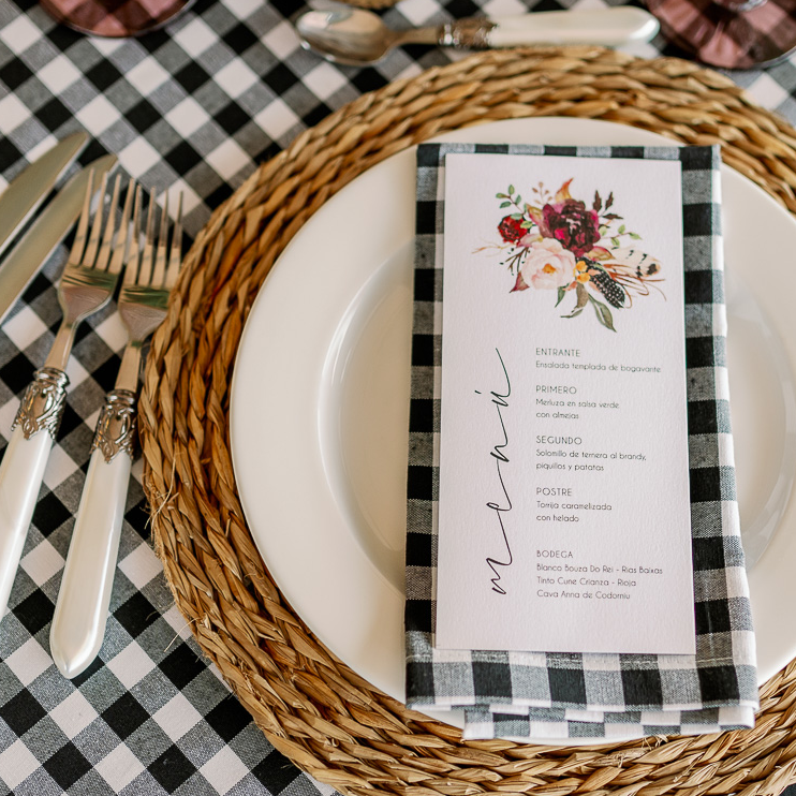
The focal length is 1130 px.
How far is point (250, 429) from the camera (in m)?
0.481
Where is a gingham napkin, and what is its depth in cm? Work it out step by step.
Pixel: (715, 522)
Endpoints: (589, 150), (594, 735)
Apparent size = sqrt((594 - 589)^2 + (735 - 150)^2) = 585 px
Real size: about 23.6 cm
Depth = focal length * real size / apparent size = 1130 * 23.6 / 585 = 45.6 cm
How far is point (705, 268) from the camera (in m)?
0.503
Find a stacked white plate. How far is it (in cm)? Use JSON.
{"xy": [366, 370], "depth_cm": 50.8}
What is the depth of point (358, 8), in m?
0.592
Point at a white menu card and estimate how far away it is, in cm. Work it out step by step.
Pixel: (565, 409)
Endpoints: (556, 158), (570, 651)
Apparent size = sqrt((570 - 556)^2 + (651 - 158)^2) = 493 px
Real size: about 21.2 cm
Depth = focal length * real size / apparent size = 1130 * 21.2 / 493 = 48.6 cm
